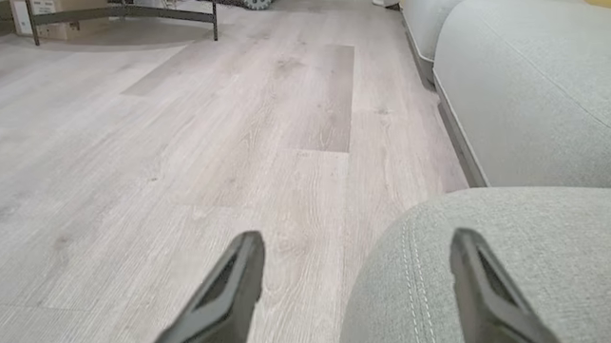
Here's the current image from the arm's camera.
between the spot at pixel (x=132, y=194) and the spot at pixel (x=198, y=262) which is further from camera
Reply in plain English.
=> Of the spot at pixel (x=132, y=194) and the spot at pixel (x=198, y=262), the one farther from the camera is the spot at pixel (x=132, y=194).
Give the depth of the spot at pixel (x=5, y=113) relative to the camera. Use millimetres. Reply in plain English.
=> Along the camera's viewing axis, the spot at pixel (x=5, y=113) is 1402 mm out.
Tell me if the spot at pixel (x=232, y=138) is beyond 800 mm from the camera.
=> Yes
